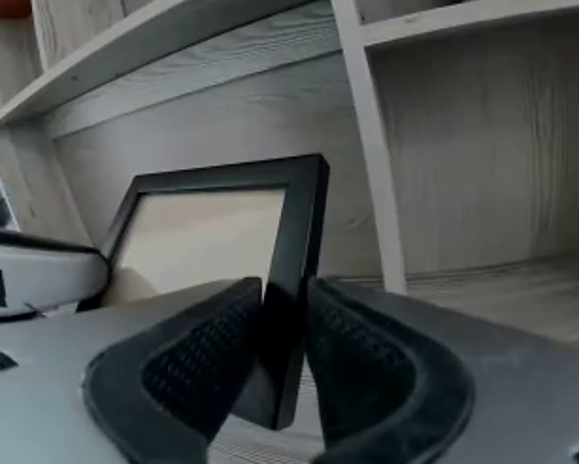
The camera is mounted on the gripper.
Prompt: does the spot at (195, 278) exceed 2.7 inches in distance from the camera
Response: Yes

Prompt: Please tell me the depth of the spot at (31, 231) as seen from the camera. Round it.
Response: 18 inches

Prompt: Please determine how far apart the spot at (40, 302) and the spot at (195, 278) are. Round it.
Response: 3 inches

Prompt: I'd like the distance from the camera to the spot at (40, 302). Round it.
Response: 5 inches

Prompt: The spot at (31, 231) is how far from the spot at (281, 51)? Round it.
Response: 22 inches

